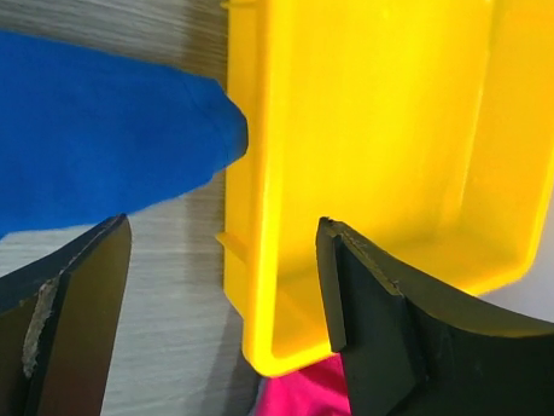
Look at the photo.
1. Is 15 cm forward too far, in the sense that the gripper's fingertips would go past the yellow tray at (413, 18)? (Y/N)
N
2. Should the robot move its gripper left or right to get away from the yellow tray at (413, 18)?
left
